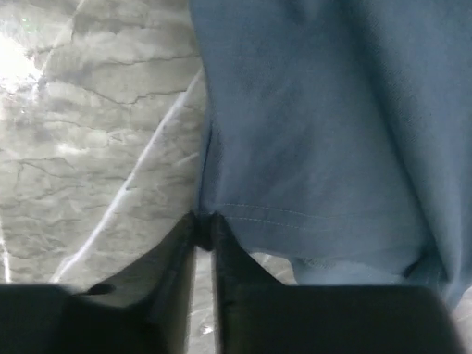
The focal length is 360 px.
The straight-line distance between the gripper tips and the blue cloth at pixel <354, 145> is three inches.
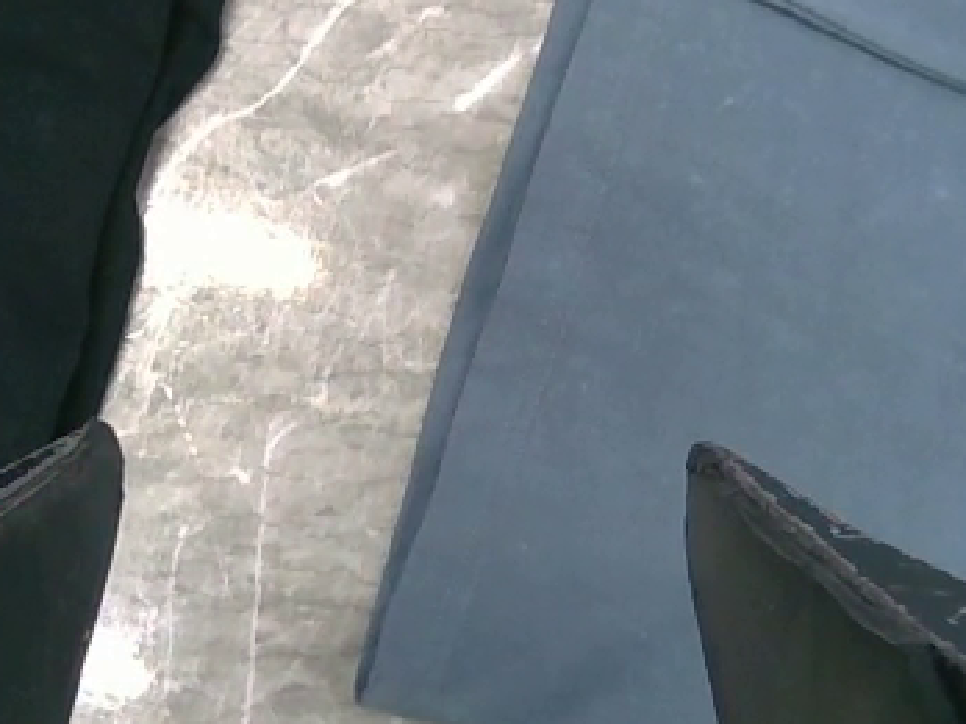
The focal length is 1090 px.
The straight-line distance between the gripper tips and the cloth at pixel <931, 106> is ten inches.
